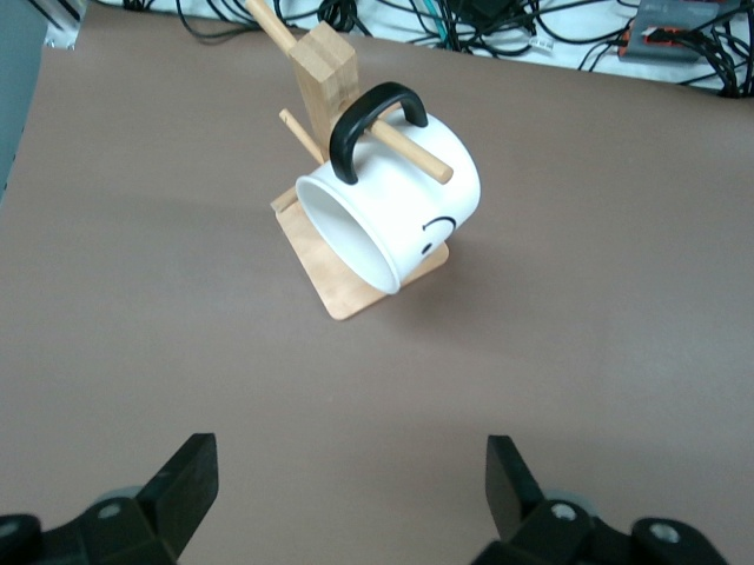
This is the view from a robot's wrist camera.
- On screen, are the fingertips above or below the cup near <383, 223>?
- below
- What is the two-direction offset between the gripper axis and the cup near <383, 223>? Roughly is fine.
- 0.01 m to the right, 0.09 m up
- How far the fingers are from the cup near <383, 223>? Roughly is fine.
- 0.14 m
